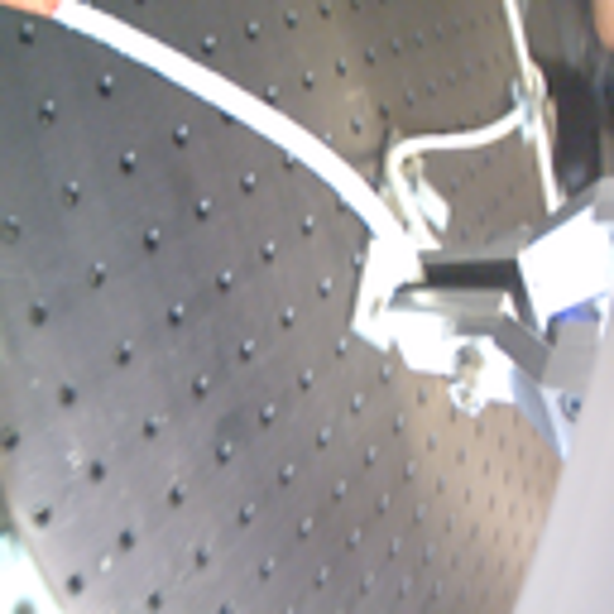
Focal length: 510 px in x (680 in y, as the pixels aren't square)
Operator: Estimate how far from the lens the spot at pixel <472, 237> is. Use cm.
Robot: 33
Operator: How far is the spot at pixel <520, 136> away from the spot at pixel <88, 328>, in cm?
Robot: 34
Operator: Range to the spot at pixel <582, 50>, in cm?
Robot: 78
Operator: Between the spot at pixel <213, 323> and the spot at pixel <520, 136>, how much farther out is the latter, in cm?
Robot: 17
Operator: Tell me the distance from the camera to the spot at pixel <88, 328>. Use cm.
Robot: 17
